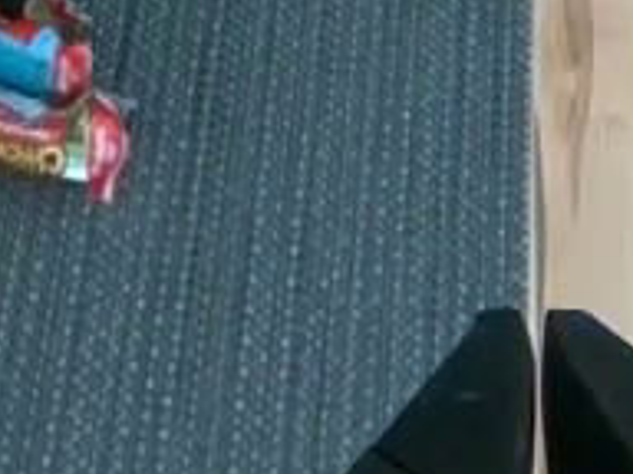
Of the spot at x=318, y=307 and the spot at x=628, y=393, which is a longer way from the camera? -> The spot at x=318, y=307.
The spot at x=268, y=83 closer than 16cm to the lens? Write 1 for yes and 0 for no. -> 0
Tell me the distance between the camera and the spot at x=225, y=149. (Unit: cm) -> Approximately 38.6cm.
Distance of the spot at x=552, y=27 from the lens? (Unit: cm) -> Approximately 39.5cm.
Looking at this photo, what's the depth of the spot at x=311, y=130? (Unit: cm) -> Approximately 38.6cm.
How far into the scene is the spot at x=542, y=182, counting from the camera? (Unit: cm) -> Approximately 37.6cm.
